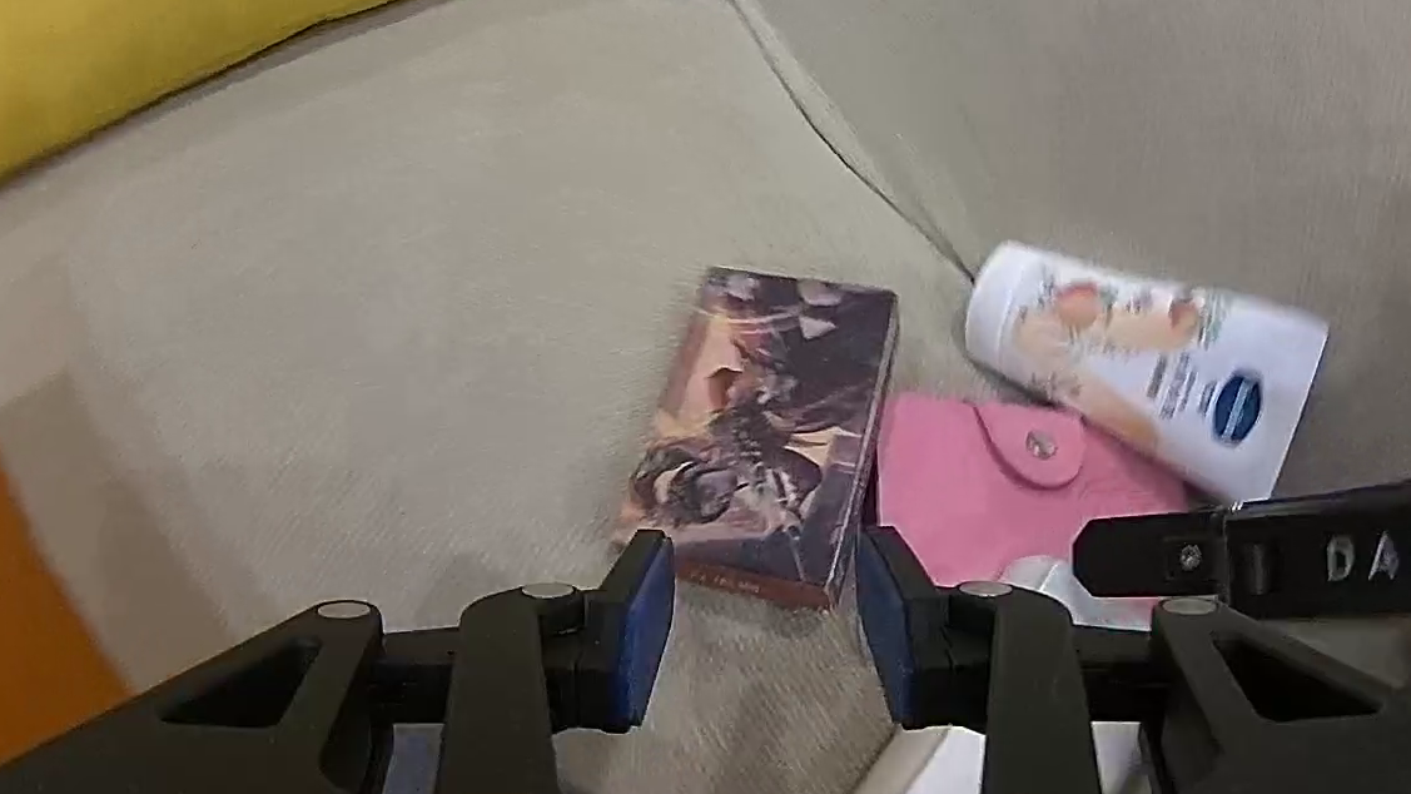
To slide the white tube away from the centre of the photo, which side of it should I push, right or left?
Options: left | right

left

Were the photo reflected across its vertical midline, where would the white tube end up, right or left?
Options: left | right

left

